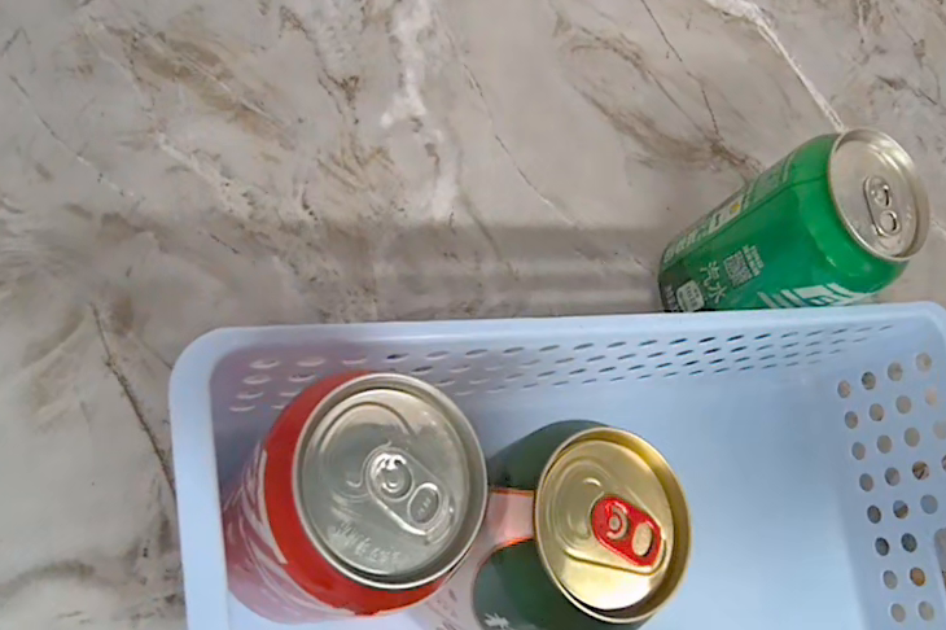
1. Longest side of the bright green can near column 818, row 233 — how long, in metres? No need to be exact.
Approx. 0.11m
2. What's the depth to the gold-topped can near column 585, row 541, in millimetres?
Approx. 252mm
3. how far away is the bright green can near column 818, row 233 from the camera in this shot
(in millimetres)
Approx. 340mm
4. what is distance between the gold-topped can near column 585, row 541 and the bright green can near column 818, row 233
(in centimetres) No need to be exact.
Approx. 16cm
